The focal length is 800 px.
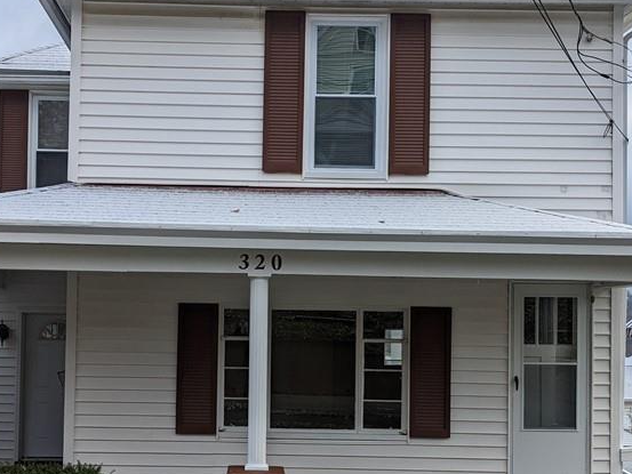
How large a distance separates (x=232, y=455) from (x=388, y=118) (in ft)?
12.9

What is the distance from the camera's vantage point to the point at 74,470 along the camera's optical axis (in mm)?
6314

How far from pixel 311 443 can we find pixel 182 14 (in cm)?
477

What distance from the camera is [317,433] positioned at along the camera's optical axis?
828 cm

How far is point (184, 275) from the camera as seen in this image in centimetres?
835

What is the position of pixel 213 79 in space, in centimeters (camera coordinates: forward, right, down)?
(873, -111, -169)

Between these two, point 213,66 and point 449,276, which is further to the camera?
point 213,66

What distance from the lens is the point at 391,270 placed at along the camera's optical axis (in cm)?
679

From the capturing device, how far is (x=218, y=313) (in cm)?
833

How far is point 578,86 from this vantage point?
8.95 meters

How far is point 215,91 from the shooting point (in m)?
8.73

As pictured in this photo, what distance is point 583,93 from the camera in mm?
8952

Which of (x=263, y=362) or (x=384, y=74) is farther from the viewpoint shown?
(x=384, y=74)

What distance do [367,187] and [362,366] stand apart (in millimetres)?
1898

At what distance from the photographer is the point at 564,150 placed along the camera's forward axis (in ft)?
29.2

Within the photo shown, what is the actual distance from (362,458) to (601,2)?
539 centimetres

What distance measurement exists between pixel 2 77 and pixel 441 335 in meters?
6.72

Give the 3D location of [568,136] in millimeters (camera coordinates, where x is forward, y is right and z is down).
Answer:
(8906, 2679, -1057)

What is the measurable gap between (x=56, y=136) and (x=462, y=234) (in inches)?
261

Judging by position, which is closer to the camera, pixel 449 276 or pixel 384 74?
pixel 449 276

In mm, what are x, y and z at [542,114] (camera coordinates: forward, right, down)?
(8919, 2403, -1291)
